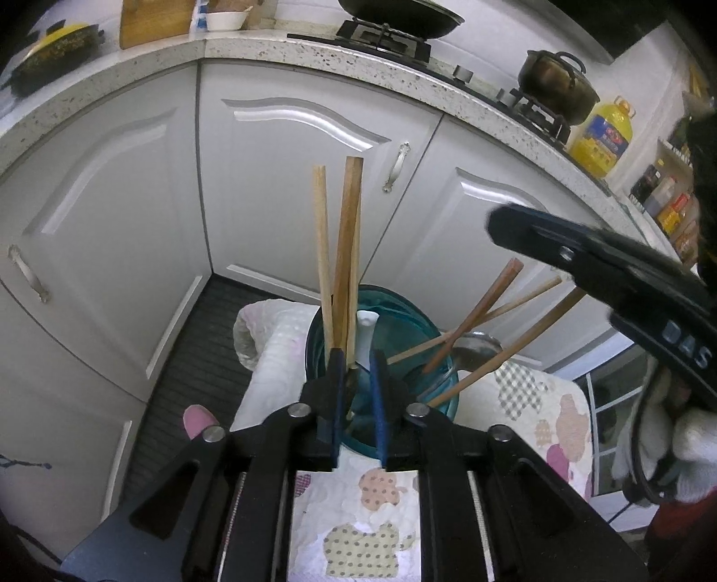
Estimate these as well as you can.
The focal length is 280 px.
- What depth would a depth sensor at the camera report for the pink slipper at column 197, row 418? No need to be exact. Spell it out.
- fifty-eight centimetres
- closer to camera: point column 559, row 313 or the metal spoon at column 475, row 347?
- point column 559, row 313
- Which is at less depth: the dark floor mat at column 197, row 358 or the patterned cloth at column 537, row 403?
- the patterned cloth
